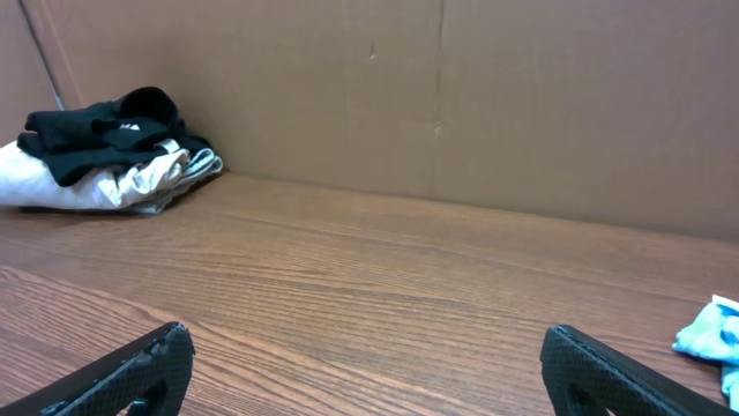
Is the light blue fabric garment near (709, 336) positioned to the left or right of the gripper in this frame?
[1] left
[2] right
[2] right
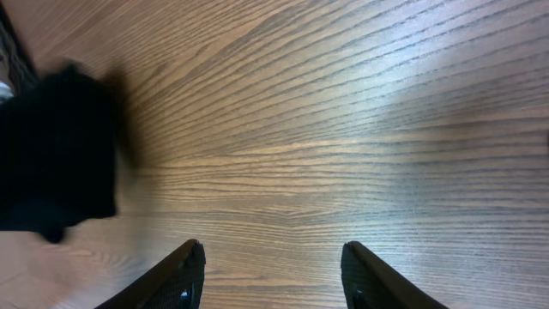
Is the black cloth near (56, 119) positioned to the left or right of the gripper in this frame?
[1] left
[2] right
[1] left
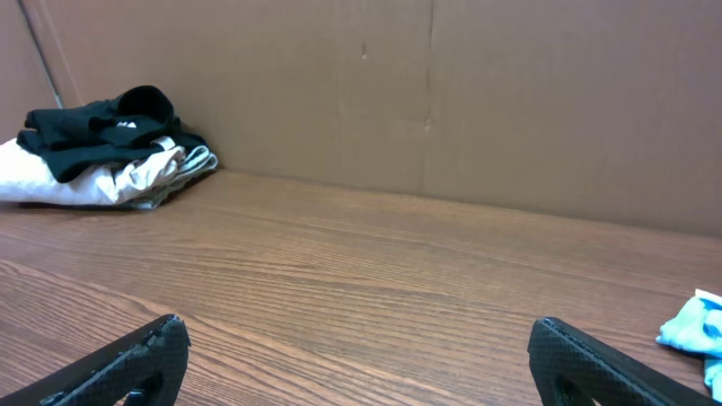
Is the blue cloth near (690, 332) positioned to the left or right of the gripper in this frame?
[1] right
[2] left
[1] right
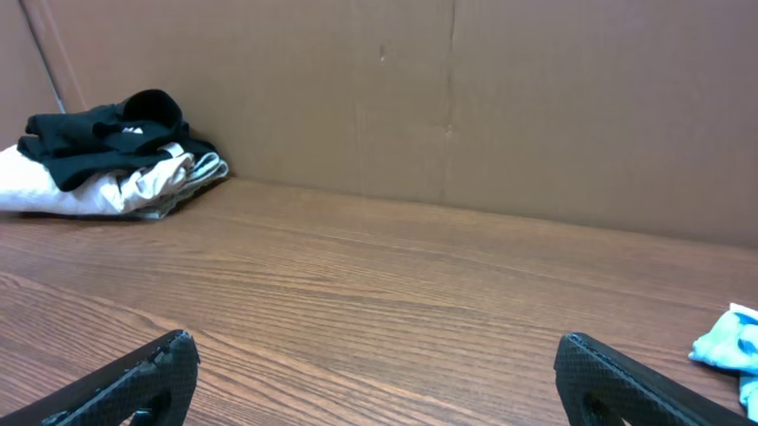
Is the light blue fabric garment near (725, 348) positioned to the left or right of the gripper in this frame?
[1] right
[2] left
[1] right
